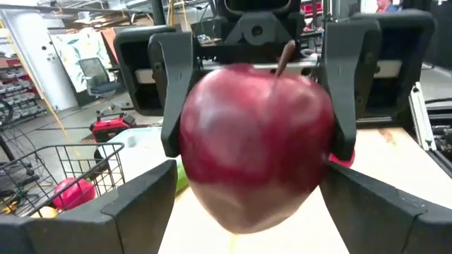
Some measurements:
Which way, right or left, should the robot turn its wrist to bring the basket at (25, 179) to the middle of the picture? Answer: left
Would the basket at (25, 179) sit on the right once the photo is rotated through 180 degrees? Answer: yes
